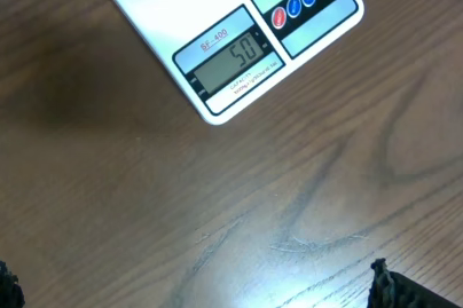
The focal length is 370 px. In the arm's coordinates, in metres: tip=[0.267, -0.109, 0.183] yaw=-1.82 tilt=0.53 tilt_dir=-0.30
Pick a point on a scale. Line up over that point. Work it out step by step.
Scale: pixel (236, 15)
Where the gripper would land: (186, 223)
Offset right in the image ≈ 0.034 m
Offset up in the image ≈ 0.154 m
Image right, in the arm's axes = (cos(yaw), sin(yaw)) = (cos(-1.82), sin(-1.82)) = (-0.247, -0.969)
Image up, in the arm's axes = (-sin(yaw), cos(yaw)) = (0.969, -0.247)
Move = offset right × image right + offset up × image up = 0.034 × (-0.247, -0.969) + 0.154 × (0.969, -0.247) = (0.141, -0.071) m
Target = tip + move = (0.267, -0.109) + (0.141, -0.071) = (0.408, -0.180) m
Distance to move = √(0.141² + (-0.071)²) = 0.158 m
Lined up already (within 0.02 m)? 0.158 ≥ 0.02, so no
